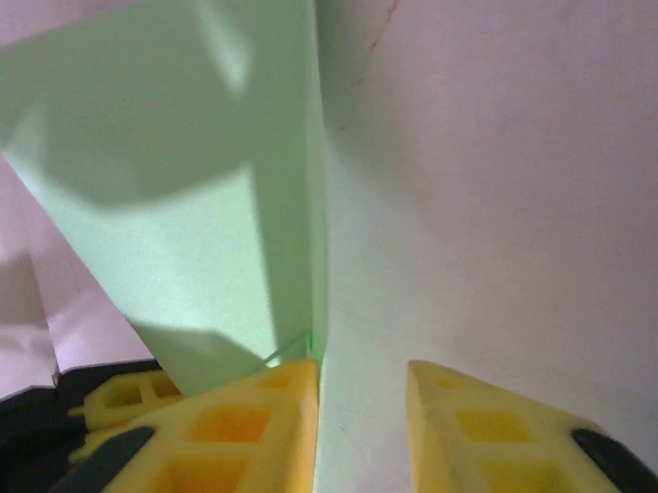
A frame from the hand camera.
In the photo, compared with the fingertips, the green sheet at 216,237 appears higher.
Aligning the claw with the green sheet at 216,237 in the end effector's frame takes 3.5 cm to the left and 2.2 cm up.
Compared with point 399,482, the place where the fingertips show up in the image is higher.
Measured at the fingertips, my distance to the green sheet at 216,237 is 4.8 cm.
